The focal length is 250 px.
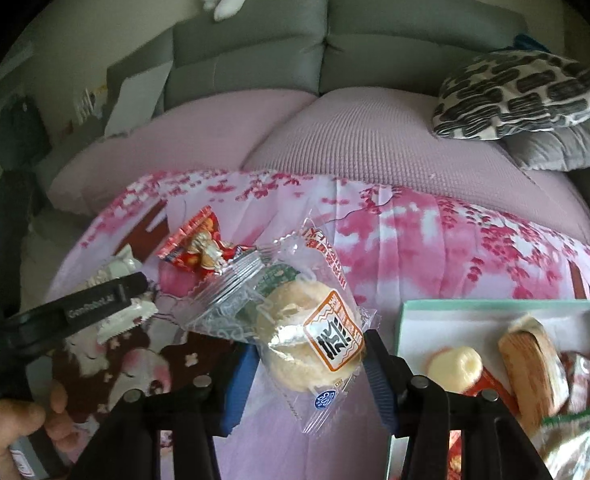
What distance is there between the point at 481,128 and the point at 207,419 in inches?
19.76

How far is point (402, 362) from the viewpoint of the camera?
0.08 m

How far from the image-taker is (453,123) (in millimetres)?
341

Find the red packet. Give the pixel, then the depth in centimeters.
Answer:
(200, 247), 21.8 centimeters

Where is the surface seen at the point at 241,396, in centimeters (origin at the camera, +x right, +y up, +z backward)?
(-2.1, -5.6, -7.6)

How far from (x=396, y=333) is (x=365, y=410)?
0.06 m

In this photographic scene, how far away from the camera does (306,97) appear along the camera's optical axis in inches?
29.40

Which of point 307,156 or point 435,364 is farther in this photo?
point 307,156

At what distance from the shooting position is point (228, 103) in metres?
0.72

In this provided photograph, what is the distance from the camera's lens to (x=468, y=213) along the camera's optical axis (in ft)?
0.81

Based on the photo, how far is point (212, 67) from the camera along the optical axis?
822 millimetres

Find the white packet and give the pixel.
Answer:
[118, 323]

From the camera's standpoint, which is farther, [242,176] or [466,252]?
[242,176]

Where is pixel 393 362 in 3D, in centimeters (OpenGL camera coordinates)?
(3.8, -4.6, -8.1)

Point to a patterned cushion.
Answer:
[520,94]

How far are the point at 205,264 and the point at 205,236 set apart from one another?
28 mm

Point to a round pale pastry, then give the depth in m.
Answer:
(303, 339), 0.095 m

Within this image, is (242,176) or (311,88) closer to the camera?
(242,176)

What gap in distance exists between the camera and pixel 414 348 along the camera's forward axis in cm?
16.3

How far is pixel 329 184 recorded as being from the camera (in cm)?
31.4

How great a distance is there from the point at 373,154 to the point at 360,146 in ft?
0.10
